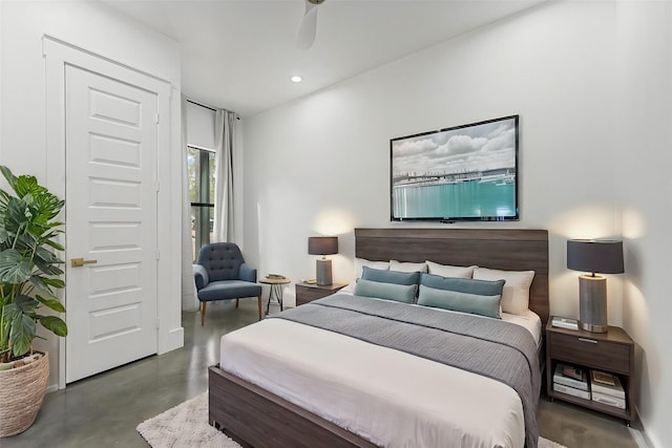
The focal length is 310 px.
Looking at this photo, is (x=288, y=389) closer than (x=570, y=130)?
Yes

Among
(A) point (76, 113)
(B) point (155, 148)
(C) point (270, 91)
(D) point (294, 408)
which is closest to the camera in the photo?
(D) point (294, 408)

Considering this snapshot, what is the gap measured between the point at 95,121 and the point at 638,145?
4228 millimetres

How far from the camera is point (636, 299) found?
2.16 meters

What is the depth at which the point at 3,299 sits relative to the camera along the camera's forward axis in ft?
6.95

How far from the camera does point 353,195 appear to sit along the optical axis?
415cm

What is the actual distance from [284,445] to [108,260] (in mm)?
2332

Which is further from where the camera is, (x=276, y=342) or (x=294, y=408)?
(x=276, y=342)

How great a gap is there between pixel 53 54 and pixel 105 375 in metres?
2.77

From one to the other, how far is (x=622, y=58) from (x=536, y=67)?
0.61m

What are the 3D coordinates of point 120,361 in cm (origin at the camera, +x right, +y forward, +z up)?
(-204, 296, -130)

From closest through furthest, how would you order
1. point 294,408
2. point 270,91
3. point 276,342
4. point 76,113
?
point 294,408
point 276,342
point 76,113
point 270,91

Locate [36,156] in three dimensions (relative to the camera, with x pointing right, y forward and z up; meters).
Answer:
(-2.37, 2.47, 0.53)

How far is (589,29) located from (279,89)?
11.5 ft

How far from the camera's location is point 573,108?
2674 mm

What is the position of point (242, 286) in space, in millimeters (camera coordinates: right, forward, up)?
(-1305, 4340, -875)

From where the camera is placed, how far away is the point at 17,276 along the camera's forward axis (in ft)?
6.45

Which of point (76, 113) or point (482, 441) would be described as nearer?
point (482, 441)

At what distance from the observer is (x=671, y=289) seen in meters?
1.64

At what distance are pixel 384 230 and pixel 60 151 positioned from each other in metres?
3.18

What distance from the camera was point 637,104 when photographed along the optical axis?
2.08 metres

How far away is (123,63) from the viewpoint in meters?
2.95

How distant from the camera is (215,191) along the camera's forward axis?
17.1 feet
